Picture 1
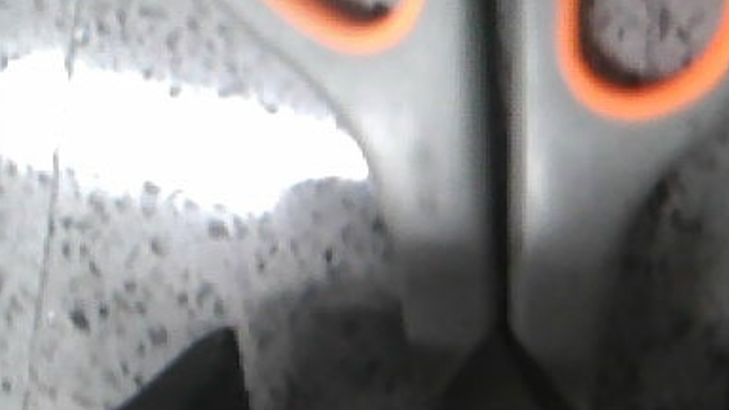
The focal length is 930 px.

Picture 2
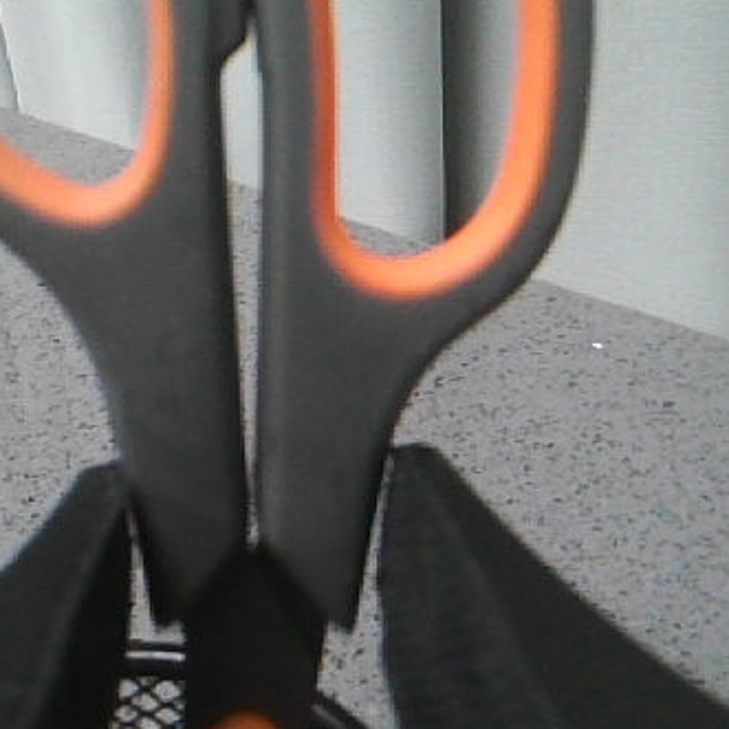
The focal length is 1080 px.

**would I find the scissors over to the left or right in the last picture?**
left

